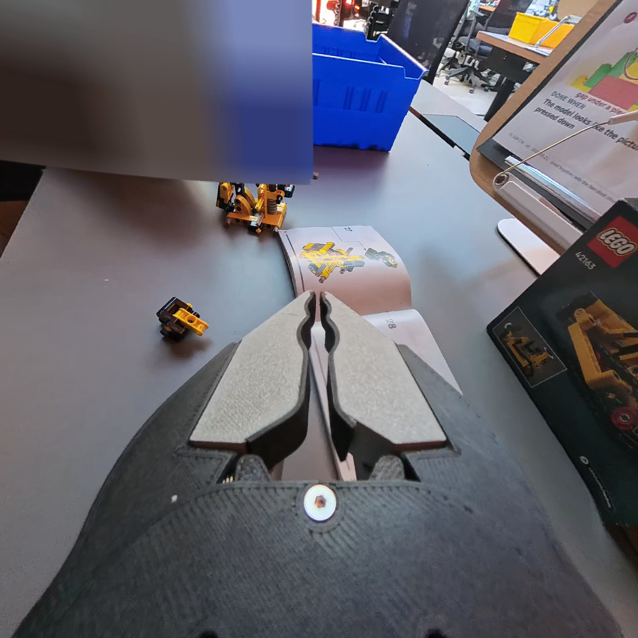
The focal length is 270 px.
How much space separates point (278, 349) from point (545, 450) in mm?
202

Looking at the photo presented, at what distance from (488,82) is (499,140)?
5507 millimetres

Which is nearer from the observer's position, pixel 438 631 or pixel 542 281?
pixel 438 631

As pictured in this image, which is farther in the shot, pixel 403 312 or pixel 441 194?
pixel 441 194

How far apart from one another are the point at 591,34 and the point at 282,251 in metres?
0.314

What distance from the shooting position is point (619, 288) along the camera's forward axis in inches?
5.62

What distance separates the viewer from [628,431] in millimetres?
144

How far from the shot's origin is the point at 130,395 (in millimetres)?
165

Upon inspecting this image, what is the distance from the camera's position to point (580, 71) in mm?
227

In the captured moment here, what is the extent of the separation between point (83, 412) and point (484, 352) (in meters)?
0.283

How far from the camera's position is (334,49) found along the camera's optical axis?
18.20 inches

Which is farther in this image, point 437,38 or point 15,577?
point 437,38

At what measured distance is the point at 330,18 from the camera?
12.723 feet

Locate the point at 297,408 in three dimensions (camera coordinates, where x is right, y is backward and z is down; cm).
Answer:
(-0.6, -7.2, 2.4)

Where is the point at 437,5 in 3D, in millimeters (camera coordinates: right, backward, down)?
(495, -1118, -1309)

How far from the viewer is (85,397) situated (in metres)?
0.161

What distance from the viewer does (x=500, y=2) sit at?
127.33 inches
